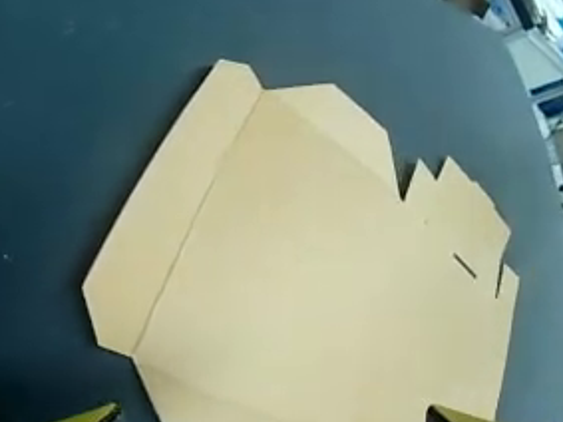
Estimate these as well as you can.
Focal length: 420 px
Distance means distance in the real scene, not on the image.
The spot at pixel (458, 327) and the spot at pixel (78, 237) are 32.1 centimetres apart.
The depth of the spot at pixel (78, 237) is 18.4 centimetres.
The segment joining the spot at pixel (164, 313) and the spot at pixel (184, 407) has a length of 4.9 centimetres.
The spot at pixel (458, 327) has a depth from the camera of 34.8 centimetres.
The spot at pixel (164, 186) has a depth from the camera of 21.7 centimetres.
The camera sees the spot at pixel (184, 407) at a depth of 19.1 centimetres.
